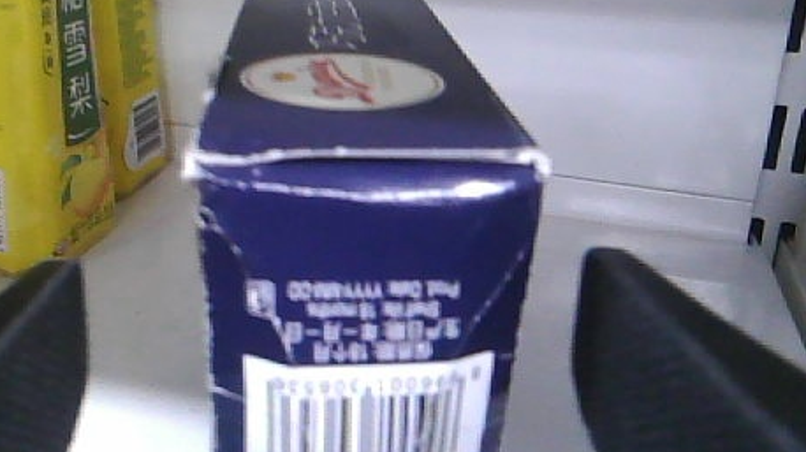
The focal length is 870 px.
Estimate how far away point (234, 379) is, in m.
0.11
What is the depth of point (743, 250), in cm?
35.5
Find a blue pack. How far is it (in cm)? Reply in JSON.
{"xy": [366, 176], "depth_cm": 10.1}
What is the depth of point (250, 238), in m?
0.10
